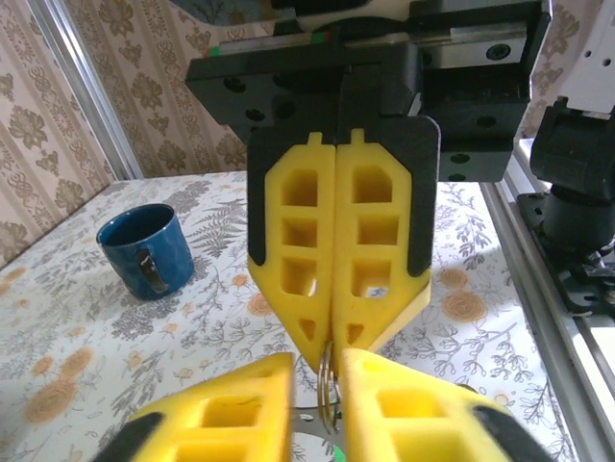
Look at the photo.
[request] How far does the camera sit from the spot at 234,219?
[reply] 57.0 centimeters
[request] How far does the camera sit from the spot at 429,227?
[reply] 9.3 centimeters
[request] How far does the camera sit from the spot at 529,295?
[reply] 35.5 centimeters
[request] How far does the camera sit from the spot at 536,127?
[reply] 62.2 centimeters
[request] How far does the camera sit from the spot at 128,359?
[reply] 37.5 centimeters
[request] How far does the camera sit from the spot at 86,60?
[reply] 70.4 centimeters
